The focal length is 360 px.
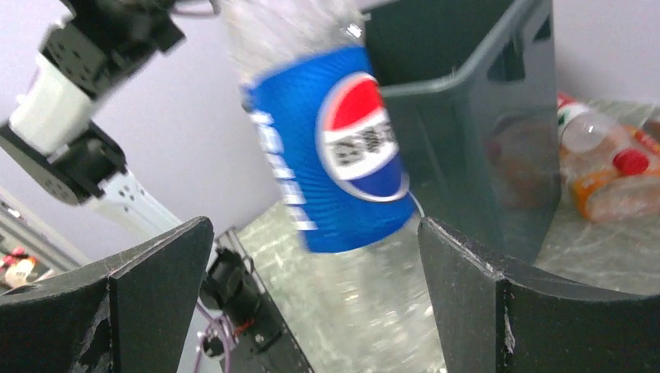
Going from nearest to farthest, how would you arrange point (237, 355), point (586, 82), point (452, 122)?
1. point (452, 122)
2. point (237, 355)
3. point (586, 82)

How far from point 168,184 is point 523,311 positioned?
0.853m

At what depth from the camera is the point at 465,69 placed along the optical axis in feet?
0.843

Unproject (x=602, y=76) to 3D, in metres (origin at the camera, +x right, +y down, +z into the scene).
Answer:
(0.501, -0.202, 0.650)

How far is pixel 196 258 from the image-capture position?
13.3 cm

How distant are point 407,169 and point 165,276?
0.280 meters

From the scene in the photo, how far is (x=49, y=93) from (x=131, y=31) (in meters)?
0.152

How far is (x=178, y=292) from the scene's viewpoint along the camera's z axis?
0.386 feet

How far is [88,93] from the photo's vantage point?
13.14 inches

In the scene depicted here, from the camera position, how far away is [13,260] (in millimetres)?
1029

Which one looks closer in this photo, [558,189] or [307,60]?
[307,60]

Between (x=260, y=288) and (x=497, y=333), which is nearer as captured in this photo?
(x=497, y=333)

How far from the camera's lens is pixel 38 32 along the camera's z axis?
64.4 cm

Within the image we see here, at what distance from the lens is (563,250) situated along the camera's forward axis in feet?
1.597

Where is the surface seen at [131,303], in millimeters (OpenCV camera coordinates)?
(-50, 29, 89)

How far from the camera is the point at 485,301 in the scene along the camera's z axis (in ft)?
0.285

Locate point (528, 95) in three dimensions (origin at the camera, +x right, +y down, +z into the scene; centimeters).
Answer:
(20.0, -9.2, 35.9)

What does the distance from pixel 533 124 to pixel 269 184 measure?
67.1 cm

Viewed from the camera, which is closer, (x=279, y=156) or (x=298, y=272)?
(x=279, y=156)

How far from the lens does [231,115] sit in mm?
833

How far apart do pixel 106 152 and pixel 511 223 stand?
520 mm

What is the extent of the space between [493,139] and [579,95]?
0.539 meters

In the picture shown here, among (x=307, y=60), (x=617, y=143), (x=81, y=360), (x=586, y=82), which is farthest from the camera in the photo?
(x=586, y=82)
